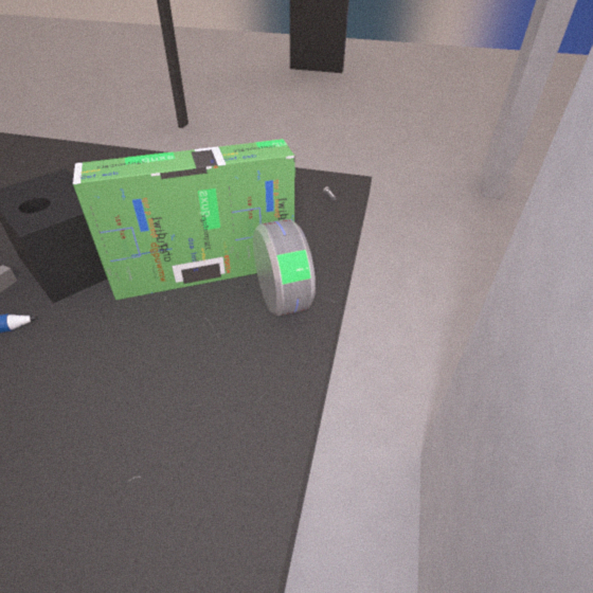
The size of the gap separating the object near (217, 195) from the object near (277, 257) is 0.006m.
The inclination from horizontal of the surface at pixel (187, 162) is 1 degree.
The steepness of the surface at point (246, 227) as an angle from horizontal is 90 degrees.
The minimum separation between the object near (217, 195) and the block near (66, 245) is 0.004m.
